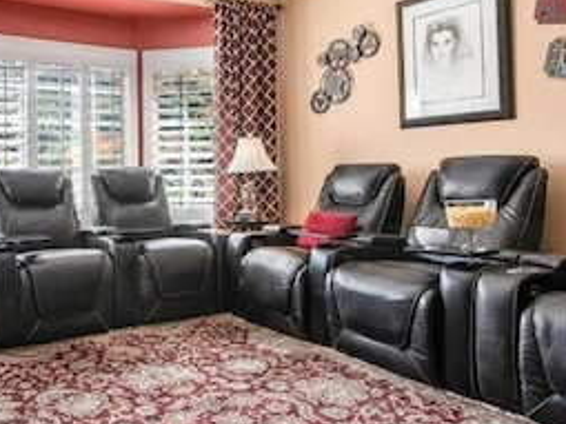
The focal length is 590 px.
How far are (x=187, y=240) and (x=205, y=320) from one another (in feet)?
1.77

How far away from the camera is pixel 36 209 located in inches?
143

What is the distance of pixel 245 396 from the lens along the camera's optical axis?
2676 mm

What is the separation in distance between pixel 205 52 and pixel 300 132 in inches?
43.4

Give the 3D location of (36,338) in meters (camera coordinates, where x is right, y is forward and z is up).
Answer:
(-1.43, 3.21, -0.72)

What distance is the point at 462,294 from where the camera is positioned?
9.08 ft

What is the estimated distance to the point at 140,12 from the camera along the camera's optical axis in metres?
4.85

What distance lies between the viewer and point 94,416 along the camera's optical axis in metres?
2.38

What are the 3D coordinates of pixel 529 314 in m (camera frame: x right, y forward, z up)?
(0.92, 2.55, -0.38)

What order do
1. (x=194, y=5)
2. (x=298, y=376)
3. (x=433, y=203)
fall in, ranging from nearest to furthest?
(x=298, y=376) → (x=433, y=203) → (x=194, y=5)

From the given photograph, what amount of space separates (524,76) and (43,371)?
3.12 m

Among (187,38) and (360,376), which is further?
(187,38)

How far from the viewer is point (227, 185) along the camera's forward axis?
4.94 metres

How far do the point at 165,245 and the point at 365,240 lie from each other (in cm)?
126

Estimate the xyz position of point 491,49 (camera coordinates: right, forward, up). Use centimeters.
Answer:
(120, 373, 99)

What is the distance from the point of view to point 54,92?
4.58 meters

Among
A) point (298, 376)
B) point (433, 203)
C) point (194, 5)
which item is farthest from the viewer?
point (194, 5)

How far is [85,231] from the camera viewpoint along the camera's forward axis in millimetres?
3793

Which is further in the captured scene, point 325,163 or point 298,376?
point 325,163

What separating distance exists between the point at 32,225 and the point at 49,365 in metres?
1.05

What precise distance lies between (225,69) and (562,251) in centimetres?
274

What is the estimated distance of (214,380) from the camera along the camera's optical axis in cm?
284

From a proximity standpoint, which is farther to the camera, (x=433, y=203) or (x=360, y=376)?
(x=433, y=203)
